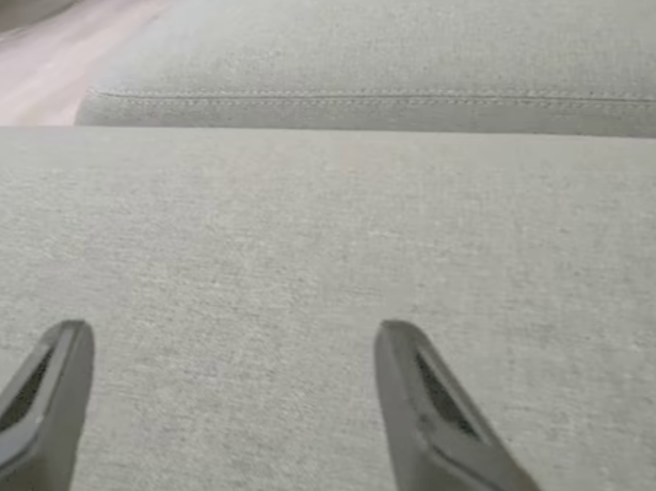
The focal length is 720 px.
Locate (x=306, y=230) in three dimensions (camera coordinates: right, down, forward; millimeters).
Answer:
(-9, -6, 281)

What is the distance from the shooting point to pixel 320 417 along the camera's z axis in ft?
0.64

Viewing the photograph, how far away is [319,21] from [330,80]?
8.5 centimetres

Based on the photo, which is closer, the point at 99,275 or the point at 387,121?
the point at 99,275

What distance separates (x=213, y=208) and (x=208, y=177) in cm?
3.6

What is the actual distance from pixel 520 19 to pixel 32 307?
46.3 cm

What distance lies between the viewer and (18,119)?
4.824 feet

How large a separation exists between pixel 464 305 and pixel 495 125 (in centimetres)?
32.5

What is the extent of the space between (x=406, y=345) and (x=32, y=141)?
0.36 m

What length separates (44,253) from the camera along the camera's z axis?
275 millimetres

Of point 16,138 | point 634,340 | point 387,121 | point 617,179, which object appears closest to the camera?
point 634,340

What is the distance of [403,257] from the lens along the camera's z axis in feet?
0.85

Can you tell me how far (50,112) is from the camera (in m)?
1.49

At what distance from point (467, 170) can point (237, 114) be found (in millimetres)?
280

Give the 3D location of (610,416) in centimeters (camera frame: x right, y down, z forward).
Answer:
(7.2, 4.4, 19.3)

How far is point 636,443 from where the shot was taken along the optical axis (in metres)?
0.18

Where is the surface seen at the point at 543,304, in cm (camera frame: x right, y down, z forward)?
(6.6, 1.9, 23.3)

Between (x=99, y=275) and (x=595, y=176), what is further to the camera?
(x=595, y=176)

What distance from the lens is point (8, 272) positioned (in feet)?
0.87

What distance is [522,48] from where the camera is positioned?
0.55m

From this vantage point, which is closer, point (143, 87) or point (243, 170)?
point (243, 170)

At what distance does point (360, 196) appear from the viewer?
1.009ft

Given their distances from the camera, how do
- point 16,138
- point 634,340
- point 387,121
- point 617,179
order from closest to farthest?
1. point 634,340
2. point 617,179
3. point 16,138
4. point 387,121
